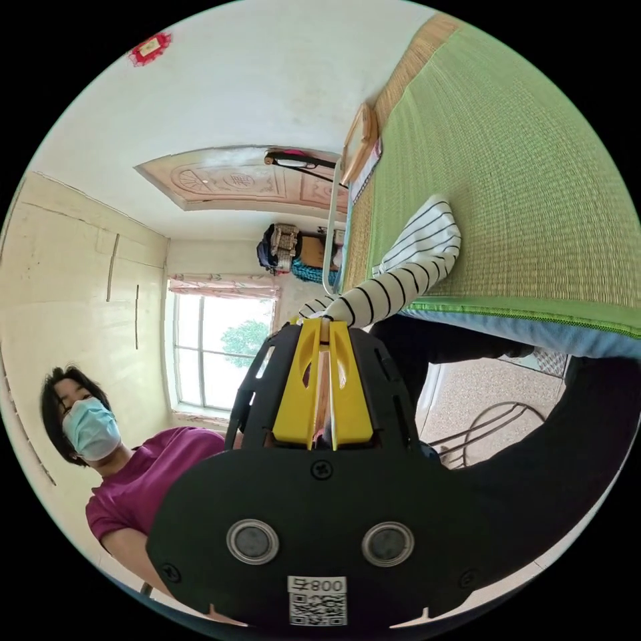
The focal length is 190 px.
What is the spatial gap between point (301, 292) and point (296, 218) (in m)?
1.404

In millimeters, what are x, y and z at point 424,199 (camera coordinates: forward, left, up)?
(377, -259, 323)

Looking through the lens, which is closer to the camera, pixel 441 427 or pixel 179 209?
pixel 441 427

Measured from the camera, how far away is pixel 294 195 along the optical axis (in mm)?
1902

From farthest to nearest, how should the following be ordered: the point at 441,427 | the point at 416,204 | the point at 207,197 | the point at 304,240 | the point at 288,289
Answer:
the point at 288,289 > the point at 304,240 > the point at 207,197 > the point at 441,427 > the point at 416,204

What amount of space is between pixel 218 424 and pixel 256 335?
2026mm

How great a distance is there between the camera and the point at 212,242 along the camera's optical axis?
3.067 metres

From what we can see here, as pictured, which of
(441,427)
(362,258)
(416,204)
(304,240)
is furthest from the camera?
(304,240)

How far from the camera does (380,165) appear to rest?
25.54 inches

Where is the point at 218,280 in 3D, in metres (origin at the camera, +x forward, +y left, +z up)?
(3.123, 1.949, 0.828)

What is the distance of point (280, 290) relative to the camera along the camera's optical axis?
3.377m

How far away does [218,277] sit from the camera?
10.346 ft

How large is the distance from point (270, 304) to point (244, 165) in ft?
8.196

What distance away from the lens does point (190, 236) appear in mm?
2845

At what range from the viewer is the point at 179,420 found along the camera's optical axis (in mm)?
3058

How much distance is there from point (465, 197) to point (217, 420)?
4.401 meters

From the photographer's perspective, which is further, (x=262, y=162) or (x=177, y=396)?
(x=177, y=396)

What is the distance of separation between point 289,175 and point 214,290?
257.5 centimetres

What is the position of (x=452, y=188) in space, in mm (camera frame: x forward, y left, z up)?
(279, -273, 290)

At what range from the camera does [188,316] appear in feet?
11.252

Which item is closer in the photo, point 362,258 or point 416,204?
point 416,204

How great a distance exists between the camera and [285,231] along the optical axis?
8.040 feet

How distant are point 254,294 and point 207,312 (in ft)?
3.851
